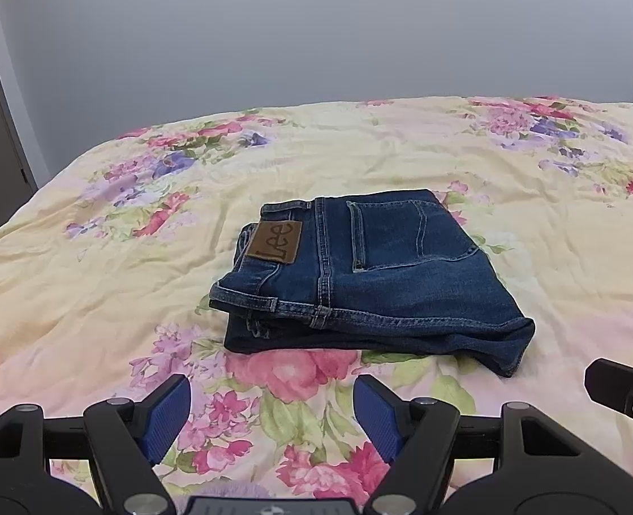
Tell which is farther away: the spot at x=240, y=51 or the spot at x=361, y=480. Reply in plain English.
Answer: The spot at x=240, y=51, by depth.
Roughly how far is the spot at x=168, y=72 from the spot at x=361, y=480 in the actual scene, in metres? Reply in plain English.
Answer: I'd say 2.31 m.
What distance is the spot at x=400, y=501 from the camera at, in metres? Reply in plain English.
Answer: It's 0.06 m away.
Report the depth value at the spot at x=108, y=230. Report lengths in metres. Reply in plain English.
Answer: I'd say 0.59 m.
